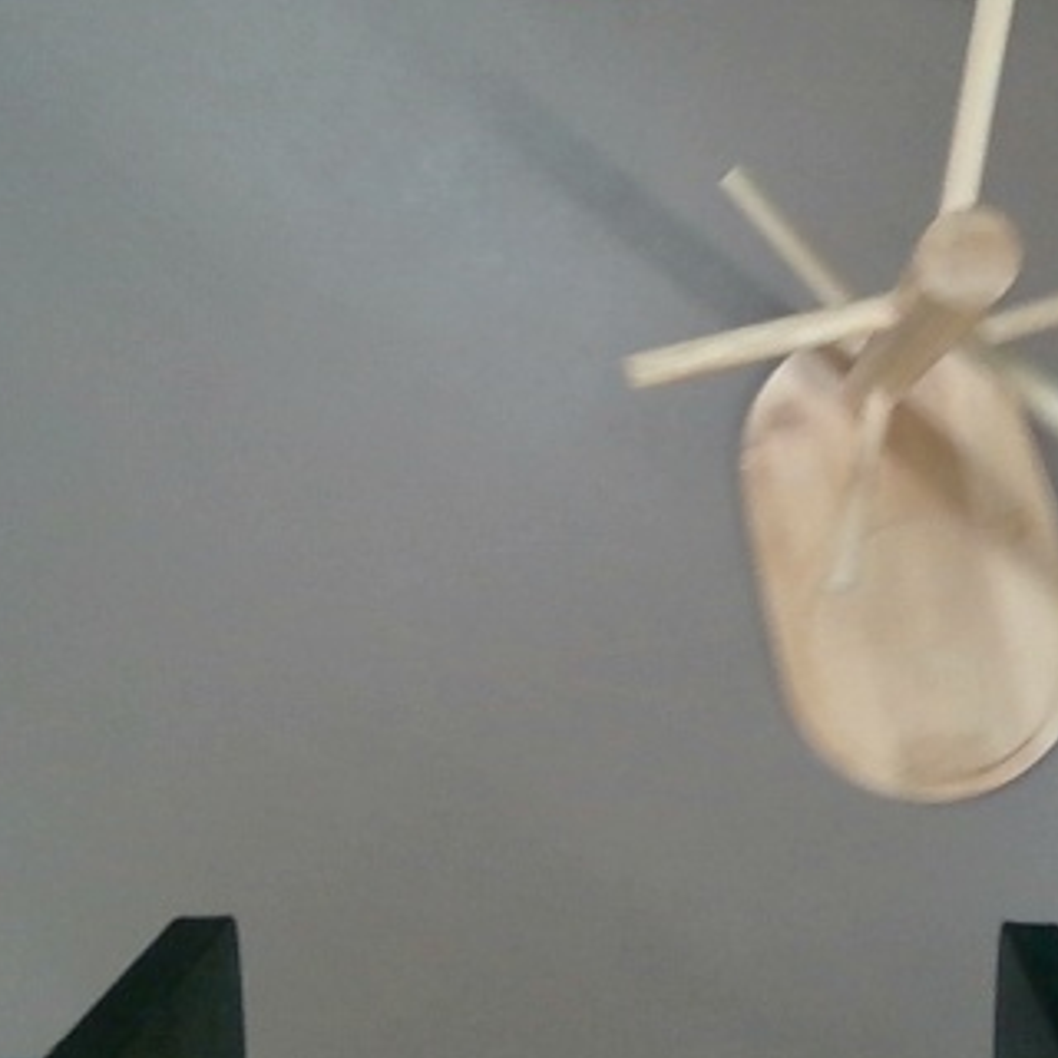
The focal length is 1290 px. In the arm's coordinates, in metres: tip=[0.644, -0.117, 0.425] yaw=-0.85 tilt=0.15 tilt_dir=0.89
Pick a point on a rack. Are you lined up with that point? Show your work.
Rack: at (917, 500)
Where the gripper would land: (703, 703)
Error right in the image: about 0.099 m
Error up in the image: about 0.091 m
Image right, in the arm's axes = (cos(yaw), sin(yaw)) = (cos(-0.85), sin(-0.85)) = (0.660, -0.751)
Image up, in the arm's axes = (-sin(yaw), cos(yaw)) = (0.751, 0.660)
Move = error right * image right + error up * image up = 0.099 * (0.660, -0.751) + 0.091 * (0.751, 0.660) = (0.134, -0.014) m
Goal = tip + move = (0.644, -0.117) + (0.134, -0.014) = (0.778, -0.131) m
Length of the move = sqrt(0.134^2 + (-0.014)^2) = 0.135 m
Lined up (within 0.02 m)? 0.135 >= 0.02, so no
